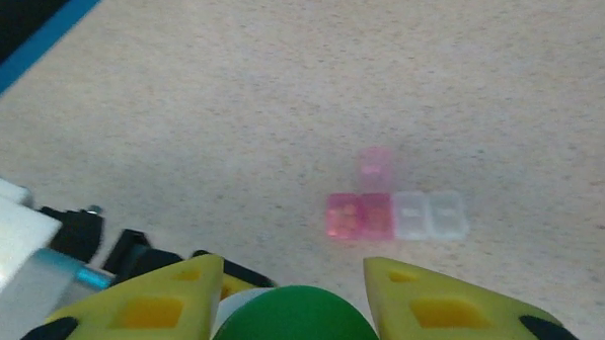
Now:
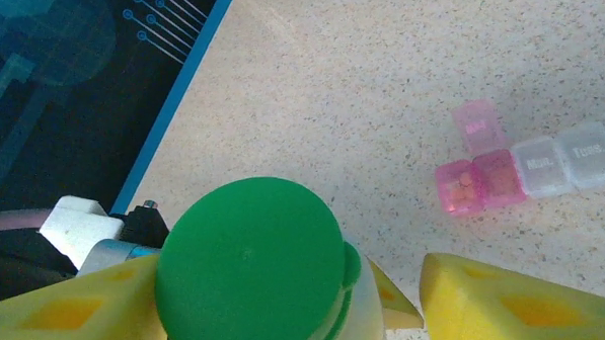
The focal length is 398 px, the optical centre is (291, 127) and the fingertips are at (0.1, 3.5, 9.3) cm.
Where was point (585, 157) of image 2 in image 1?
[443, 216]
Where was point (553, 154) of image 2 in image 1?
[422, 208]
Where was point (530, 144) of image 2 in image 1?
[408, 195]
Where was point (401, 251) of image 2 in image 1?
[277, 260]
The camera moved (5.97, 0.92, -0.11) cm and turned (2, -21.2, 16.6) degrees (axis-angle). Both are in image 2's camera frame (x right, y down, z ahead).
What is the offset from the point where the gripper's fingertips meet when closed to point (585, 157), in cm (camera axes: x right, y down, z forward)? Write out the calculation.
In image 1: (443, 216)
Lens distortion: small
With the camera's turn undone = (443, 216) rotated by (-2, 21.2, -16.6) degrees = (681, 171)
Parallax in x = 681 - 585 = 96 px
Pixels from centre = 681 - 291 = 390 px
Depth = (focal length * move right - pixels from centre * move ahead) / parallax = (398 * 5.97 - 390 * (-0.11)) / 96 = (2376.06 - (-42.9)) / 96 = 2418.96 / 96 = 25.2 cm
Right of the camera ≈ 18.9 cm
Down from the camera ≈ 1.9 cm
From the fingertips = (right, down, depth) - fingertips = (18.9, 1.9, 25.2) - (0.1, 3.5, 9.3) = (18.8, -1.6, 15.9) cm
Would the fingertips close on that exact spot? no
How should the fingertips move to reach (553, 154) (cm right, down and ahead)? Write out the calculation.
In image 1: (422, 208)
Lens distortion: small
With the camera's turn undone = (422, 208) rotated by (-2, 21.2, -16.6) degrees = (645, 168)
Parallax in x = 645 - 553 = 92 px
Pixels from centre = 645 - 291 = 354 px
Depth = (focal length * move right - pixels from centre * move ahead) / parallax = (398 * 5.97 - 354 * (-0.11)) / 92 = (2376.06 - (-38.94)) / 92 = 2415 / 92 = 26.2 cm
Right of the camera ≈ 17.5 cm
Down from the camera ≈ 1.8 cm
From the fingertips = (right, down, depth) - fingertips = (17.5, 1.8, 26.2) - (0.1, 3.5, 9.3) = (17.4, -1.7, 16.9) cm
Would the fingertips close on that exact spot? no
